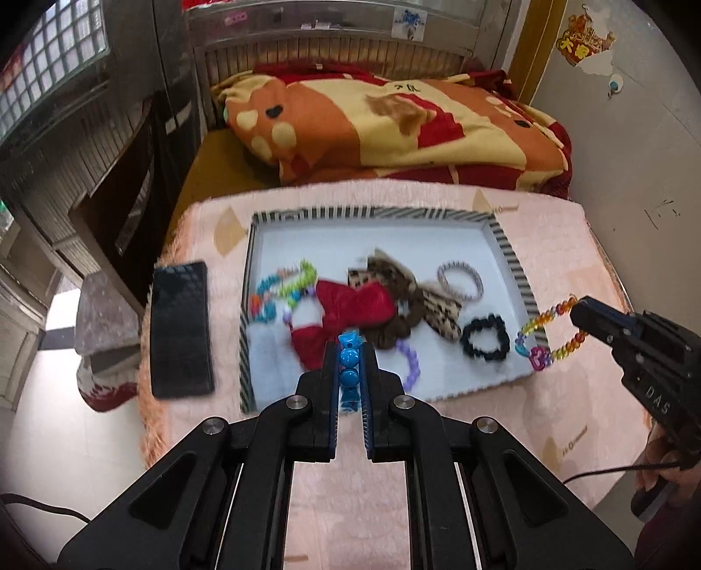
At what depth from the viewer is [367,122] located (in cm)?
30.9

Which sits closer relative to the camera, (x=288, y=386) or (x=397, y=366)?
(x=288, y=386)

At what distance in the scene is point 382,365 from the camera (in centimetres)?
26.3

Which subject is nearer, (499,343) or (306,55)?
(499,343)

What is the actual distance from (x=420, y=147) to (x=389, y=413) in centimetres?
38.1

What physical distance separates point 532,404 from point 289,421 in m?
0.319

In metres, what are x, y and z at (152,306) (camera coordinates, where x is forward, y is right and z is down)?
(0.259, -0.231, 0.023)

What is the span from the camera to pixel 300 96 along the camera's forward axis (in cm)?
32.4

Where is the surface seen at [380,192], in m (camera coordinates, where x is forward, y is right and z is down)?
(0.351, 0.046, -0.129)

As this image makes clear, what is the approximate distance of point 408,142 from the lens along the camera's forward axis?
0.339 m

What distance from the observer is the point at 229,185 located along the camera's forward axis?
39.3cm

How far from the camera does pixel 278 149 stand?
0.307 metres

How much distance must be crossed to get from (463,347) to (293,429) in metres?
0.252

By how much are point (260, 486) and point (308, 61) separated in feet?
2.143

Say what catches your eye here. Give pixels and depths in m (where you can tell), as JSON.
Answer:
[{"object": "black phone", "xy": [181, 329], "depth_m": 0.254}, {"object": "multicoloured bead bracelet", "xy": [285, 290]}, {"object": "brown leopard-print scrunchie", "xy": [412, 303], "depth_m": 0.277}, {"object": "shallow striped-rim tray", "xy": [507, 249], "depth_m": 0.321}, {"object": "black scrunchie", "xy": [485, 338], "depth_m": 0.285}, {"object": "orange-yellow bead bracelet", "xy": [554, 333]}]

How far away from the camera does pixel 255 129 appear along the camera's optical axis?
0.292 metres

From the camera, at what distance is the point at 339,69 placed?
1.415 feet

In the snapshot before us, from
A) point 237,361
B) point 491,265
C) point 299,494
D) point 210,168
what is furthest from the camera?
point 210,168
